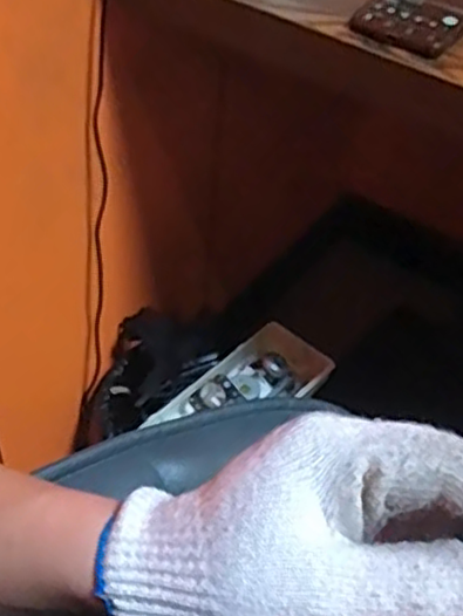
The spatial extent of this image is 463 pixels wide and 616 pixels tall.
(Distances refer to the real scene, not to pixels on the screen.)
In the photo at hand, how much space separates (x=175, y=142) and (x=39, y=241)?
22.8cm

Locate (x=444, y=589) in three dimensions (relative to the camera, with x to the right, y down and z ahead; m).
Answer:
(0.069, 0.092, 0.251)

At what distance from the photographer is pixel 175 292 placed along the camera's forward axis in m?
1.052

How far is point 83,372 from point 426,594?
71.7 cm

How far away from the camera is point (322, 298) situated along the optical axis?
1.311 meters

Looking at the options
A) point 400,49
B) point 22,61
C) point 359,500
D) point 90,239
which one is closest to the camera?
point 359,500

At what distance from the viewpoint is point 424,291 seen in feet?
4.096

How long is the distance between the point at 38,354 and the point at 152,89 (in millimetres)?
298

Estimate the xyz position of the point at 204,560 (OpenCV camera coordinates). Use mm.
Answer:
(-10, 90, 270)

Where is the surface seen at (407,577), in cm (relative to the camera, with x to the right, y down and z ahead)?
(5.8, 8.9, 25.3)

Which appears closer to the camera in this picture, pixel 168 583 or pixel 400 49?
pixel 168 583

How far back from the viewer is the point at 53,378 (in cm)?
85.9

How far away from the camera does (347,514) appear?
0.268 meters

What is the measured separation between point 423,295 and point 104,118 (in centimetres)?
66.0

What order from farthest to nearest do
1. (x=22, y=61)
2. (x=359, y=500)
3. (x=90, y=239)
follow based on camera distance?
(x=90, y=239) > (x=22, y=61) > (x=359, y=500)

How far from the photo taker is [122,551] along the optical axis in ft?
0.945

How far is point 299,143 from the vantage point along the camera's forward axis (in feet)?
3.321

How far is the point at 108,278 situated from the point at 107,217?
0.270 feet

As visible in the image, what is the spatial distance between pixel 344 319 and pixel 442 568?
106.0 centimetres

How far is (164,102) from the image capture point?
858 mm

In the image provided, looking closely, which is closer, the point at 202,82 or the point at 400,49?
the point at 400,49

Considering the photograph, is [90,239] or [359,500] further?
[90,239]

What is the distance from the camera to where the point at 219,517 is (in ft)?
0.893
